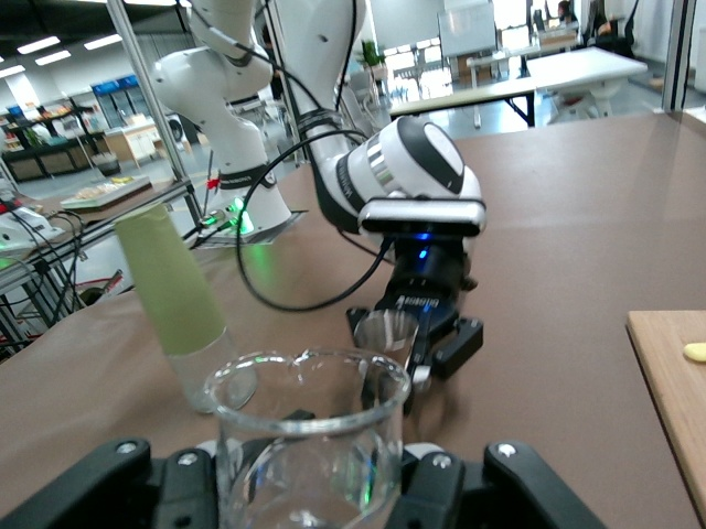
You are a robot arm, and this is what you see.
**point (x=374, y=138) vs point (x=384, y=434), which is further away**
point (x=374, y=138)

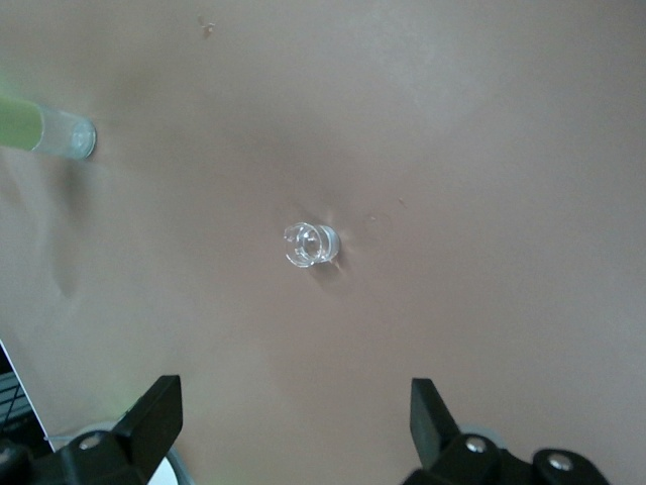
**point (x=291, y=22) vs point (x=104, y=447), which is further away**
point (x=291, y=22)

